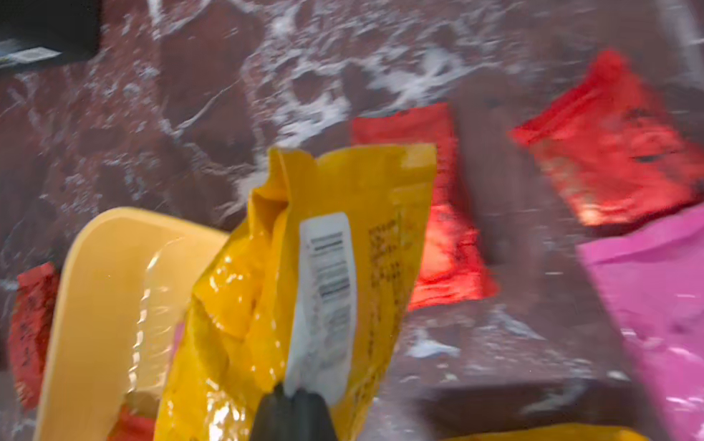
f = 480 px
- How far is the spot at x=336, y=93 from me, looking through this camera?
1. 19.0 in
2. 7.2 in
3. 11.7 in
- 3
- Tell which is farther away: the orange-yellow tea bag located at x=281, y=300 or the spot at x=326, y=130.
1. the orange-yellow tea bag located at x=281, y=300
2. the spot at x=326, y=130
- 2
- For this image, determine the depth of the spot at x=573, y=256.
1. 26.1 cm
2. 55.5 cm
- 1
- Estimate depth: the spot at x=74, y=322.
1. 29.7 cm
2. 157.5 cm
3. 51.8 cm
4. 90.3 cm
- 1
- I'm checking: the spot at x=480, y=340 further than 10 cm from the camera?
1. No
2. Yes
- 2
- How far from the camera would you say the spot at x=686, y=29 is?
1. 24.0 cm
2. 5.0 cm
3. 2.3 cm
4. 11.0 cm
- 1
